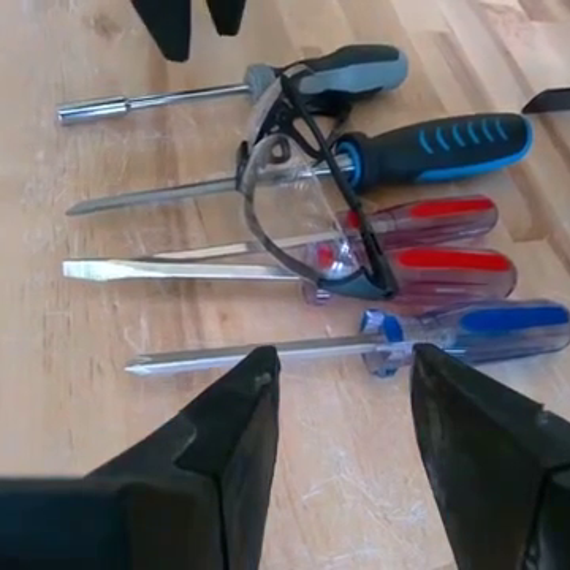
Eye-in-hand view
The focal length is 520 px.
Would a gripper nudging the black-handled screwdriver seen at (450, 149) straight to the image's closest side edge push it right or left?
[A] left
[B] right
[B] right

To grab the black-handled screwdriver seen at (450, 149), should the gripper head left or right in the camera's view?
[A] right
[B] left
[A] right

When adding a border on one side to centre the blue screwdriver seen at (490, 331), which side gets the border, right or left?
[A] right
[B] left
[A] right

